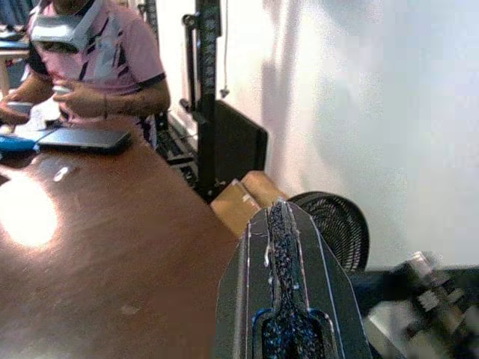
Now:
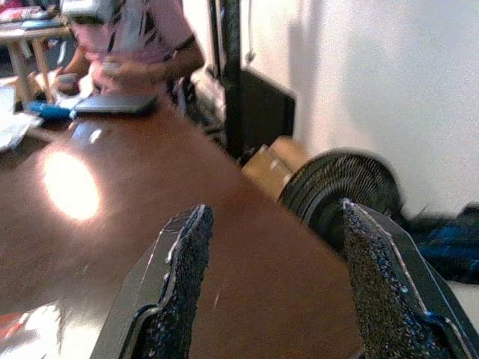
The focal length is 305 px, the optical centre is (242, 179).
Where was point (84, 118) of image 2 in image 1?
[49, 154]
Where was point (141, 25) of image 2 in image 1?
[114, 57]
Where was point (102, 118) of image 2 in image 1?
[69, 155]
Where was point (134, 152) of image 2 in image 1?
[104, 194]
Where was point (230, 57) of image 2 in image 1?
[205, 91]
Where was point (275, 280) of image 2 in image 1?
hidden
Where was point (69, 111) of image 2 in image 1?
[32, 145]
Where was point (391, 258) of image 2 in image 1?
on the gripper
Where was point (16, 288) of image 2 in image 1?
out of view
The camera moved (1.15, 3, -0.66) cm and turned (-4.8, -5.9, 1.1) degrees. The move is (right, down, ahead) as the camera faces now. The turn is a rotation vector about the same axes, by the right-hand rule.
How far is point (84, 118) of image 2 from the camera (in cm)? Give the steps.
In image 1: (49, 154)
Lens distortion: small
Corrected for the turn = (49, 154) rotated by (4.8, 5.9, -1.1) degrees = (88, 133)
Shift in y = 133 - 118 = 15 px
Pixels from centre = 133 - 179 = -46 px
Depth = (focal length * move down - pixels from centre * move ahead) / shift = (305 * 3 - (-46) * (-0.66)) / 15 = (915 - 30.36) / 15 = 884.64 / 15 = 59.0 cm
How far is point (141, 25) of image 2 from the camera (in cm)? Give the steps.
In image 1: (114, 57)
Lens distortion: small
Corrected for the turn = (114, 57) rotated by (4.8, 5.9, -1.1) degrees = (143, 34)
Shift in y = 34 - 25 = 9 px, too small to triangulate
Estimated depth ~ 95.3 cm
